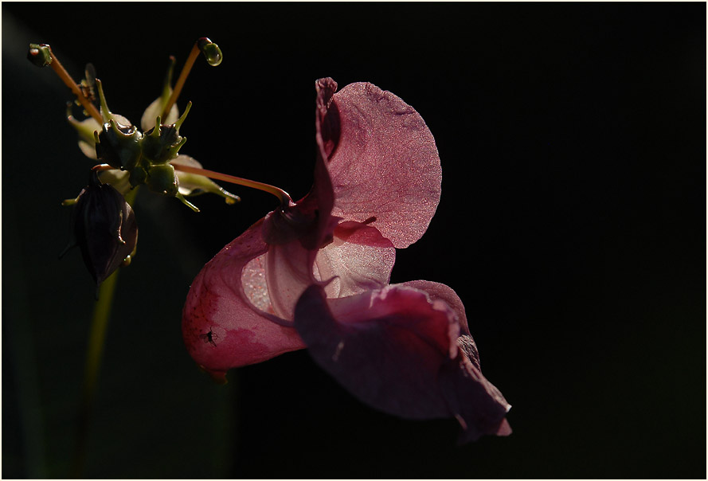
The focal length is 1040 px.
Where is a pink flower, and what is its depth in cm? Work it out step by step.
Location: (351, 275)
Edges: (316, 84), (383, 409)
Apparent size = √((383 − 316)² + (409 − 84)²) = 332 px
Actual size ≈ 3.1 cm
Depth = focal length × actual size ÷ apparent size = 1040 × 3.1 ÷ 332 = 9.7 cm
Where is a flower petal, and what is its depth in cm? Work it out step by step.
Location: (401, 357)
Edges: (301, 299), (510, 428)
Apparent size = √((510 − 301)² + (428 − 299)²) = 246 px
Actual size ≈ 2.1 cm
Depth = focal length × actual size ÷ apparent size = 1040 × 2.1 ÷ 246 = 8.9 cm
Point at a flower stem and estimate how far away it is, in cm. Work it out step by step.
Location: (237, 181)
Edges: (172, 165), (291, 200)
Apparent size = √((291 − 172)² + (200 − 165)²) = 124 px
Actual size ≈ 1.2 cm
Depth = focal length × actual size ÷ apparent size = 1040 × 1.2 ÷ 124 = 10.1 cm
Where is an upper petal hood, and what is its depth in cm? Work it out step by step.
Location: (381, 162)
Edges: (350, 84), (412, 242)
Apparent size = √((412 − 350)² + (242 − 84)²) = 170 px
Actual size ≈ 1.6 cm
Depth = focal length × actual size ÷ apparent size = 1040 × 1.6 ÷ 170 = 9.8 cm
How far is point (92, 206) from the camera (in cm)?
9.4
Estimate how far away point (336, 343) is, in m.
0.09
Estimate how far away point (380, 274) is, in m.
0.10
